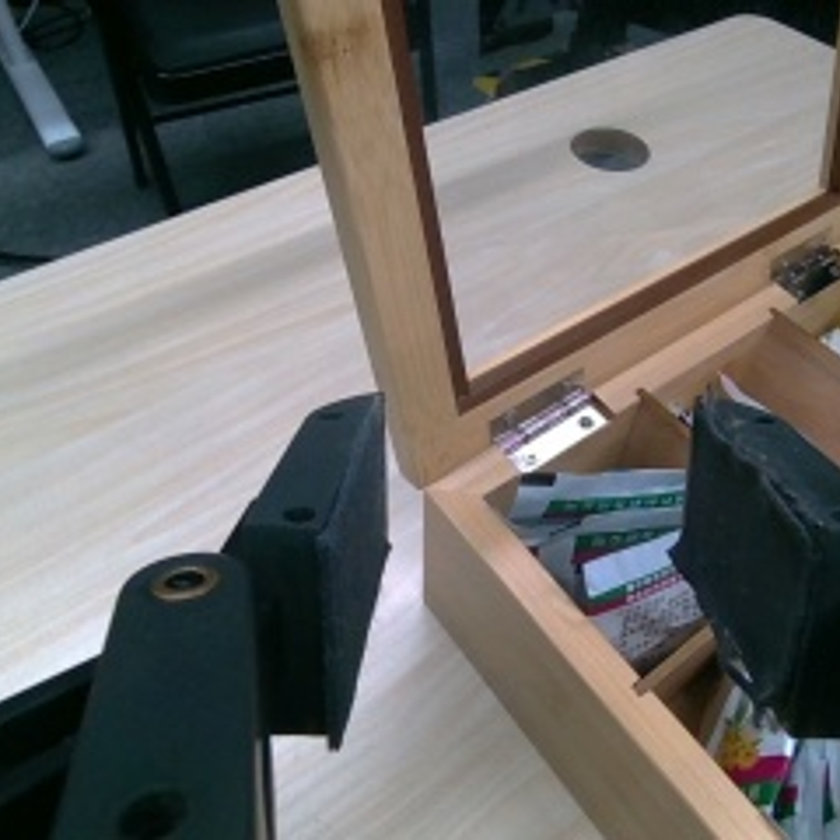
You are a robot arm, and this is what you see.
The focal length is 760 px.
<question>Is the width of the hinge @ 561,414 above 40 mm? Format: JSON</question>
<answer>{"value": false}</answer>
